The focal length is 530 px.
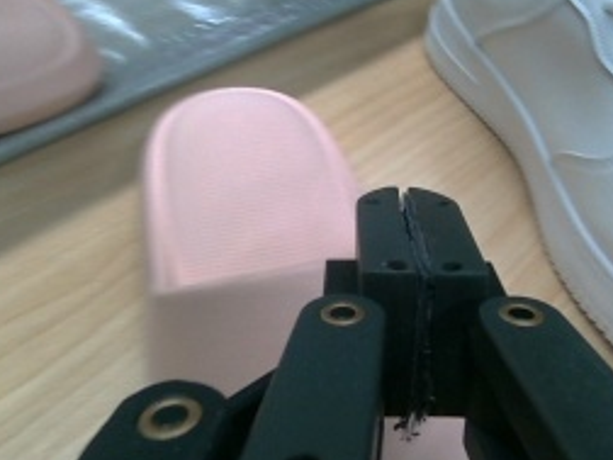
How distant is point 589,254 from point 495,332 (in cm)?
16.6

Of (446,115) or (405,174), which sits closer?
(405,174)

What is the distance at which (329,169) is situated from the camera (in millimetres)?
222

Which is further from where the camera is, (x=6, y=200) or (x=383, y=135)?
(x=383, y=135)

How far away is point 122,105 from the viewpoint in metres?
0.272

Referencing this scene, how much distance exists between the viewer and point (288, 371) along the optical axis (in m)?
0.065

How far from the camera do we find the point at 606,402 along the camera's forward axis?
55 millimetres

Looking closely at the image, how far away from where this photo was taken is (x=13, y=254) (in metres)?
0.222

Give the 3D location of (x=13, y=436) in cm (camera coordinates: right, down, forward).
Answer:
(-9.4, 6.7, 18.1)

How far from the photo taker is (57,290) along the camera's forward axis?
21.4 centimetres

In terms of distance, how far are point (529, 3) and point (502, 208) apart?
93mm

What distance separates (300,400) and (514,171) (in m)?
0.241

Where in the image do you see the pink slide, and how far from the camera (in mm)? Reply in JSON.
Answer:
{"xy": [244, 193], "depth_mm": 213}

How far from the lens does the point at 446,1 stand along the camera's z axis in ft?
0.963

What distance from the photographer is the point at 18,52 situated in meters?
0.246

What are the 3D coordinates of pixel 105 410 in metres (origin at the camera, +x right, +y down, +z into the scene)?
(-0.068, 0.062, 0.187)

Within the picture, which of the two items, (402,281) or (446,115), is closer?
(402,281)
